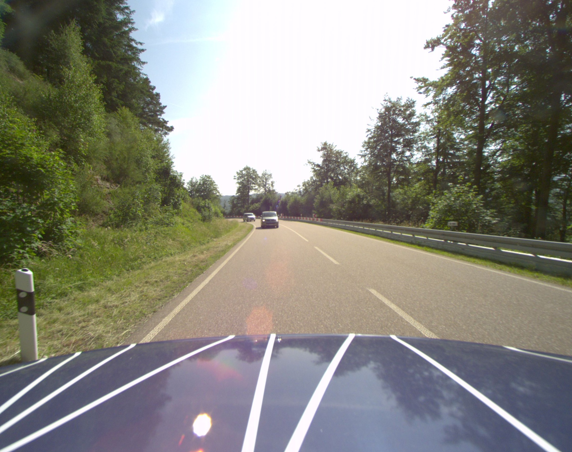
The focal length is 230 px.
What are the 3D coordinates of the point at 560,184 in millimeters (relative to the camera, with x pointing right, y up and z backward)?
(32696, 5004, -29570)

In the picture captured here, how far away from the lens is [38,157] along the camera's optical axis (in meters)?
5.86

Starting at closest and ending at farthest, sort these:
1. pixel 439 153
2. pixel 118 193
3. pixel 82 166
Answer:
1. pixel 82 166
2. pixel 118 193
3. pixel 439 153

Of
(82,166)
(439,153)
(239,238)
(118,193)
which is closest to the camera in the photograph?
(82,166)

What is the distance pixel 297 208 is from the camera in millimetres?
50521

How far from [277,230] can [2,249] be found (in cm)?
1869

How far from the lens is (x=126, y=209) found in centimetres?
985

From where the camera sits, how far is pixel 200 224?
2057cm

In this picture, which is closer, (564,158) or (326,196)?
(564,158)

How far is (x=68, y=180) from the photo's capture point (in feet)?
20.3

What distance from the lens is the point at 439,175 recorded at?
3700cm

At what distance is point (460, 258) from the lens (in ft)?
26.7

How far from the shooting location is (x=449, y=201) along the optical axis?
38.3 feet

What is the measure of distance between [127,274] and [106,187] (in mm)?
7274

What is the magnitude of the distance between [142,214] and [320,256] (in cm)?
786

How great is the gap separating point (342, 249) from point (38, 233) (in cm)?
991

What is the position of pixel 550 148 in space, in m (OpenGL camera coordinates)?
(18.92, 5.62, -17.63)

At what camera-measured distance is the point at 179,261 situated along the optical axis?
27.8 ft

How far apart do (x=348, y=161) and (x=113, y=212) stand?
47375 mm

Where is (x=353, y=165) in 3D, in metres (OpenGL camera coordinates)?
(14.66, 13.31, -51.66)

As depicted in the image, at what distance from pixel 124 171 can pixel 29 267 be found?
9.04m

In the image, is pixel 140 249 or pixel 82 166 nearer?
pixel 140 249

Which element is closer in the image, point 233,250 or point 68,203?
point 68,203
